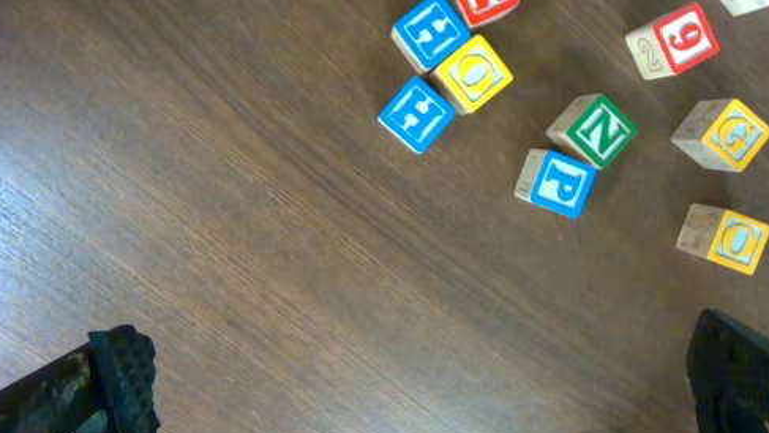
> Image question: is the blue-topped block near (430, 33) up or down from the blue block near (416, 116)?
up
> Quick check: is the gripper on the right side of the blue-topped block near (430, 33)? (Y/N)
N
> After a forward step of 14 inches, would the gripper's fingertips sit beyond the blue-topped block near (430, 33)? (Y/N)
Y
